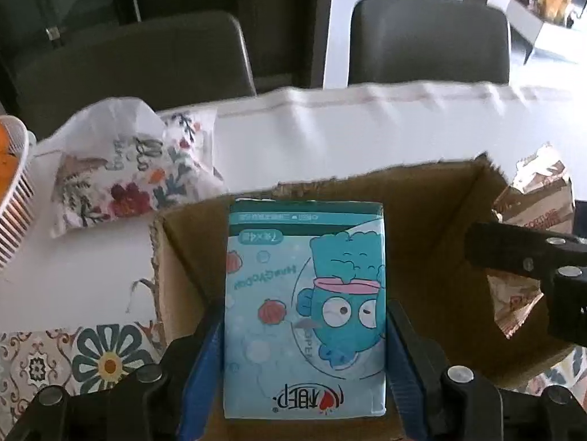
### Shifting my gaze from the tissue pack @ (306,300) to the floral tissue pouch @ (153,161) in this shot, do my eyes move left or right?
left

### Is the floral tissue pouch @ (153,161) lost if only the right half of the frame is kept?
yes

### Would the floral tissue pouch @ (153,161) need a longer hook than the tissue pack @ (306,300) to pull it in to the camera?
yes

### Cropping away the upper part of the picture bit by bit, which of the floral tissue pouch @ (153,161) or the tissue pack @ (306,300) is the last to remain?
the tissue pack

### Would it be a mistake to say the tissue pack @ (306,300) is smaller than the floral tissue pouch @ (153,161)?
no

### If a sonar at the camera pinged, whose echo would come back first, the tissue pack @ (306,300) or the floral tissue pouch @ (153,161)?
the tissue pack

